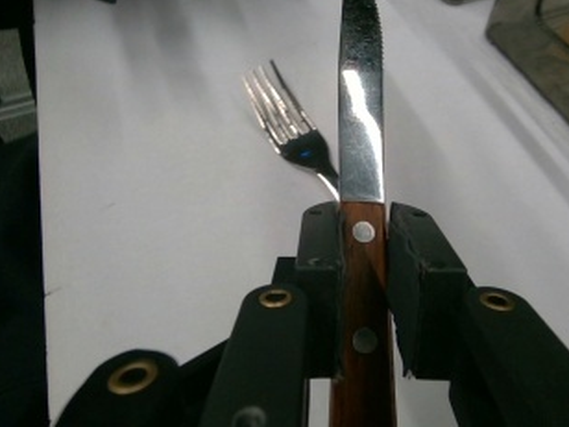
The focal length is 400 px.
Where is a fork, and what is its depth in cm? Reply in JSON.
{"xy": [298, 141], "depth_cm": 20.7}
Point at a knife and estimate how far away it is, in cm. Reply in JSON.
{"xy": [363, 389], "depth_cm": 7.9}
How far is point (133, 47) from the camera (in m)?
0.25
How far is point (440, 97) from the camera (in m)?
0.22
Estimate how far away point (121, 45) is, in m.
0.26
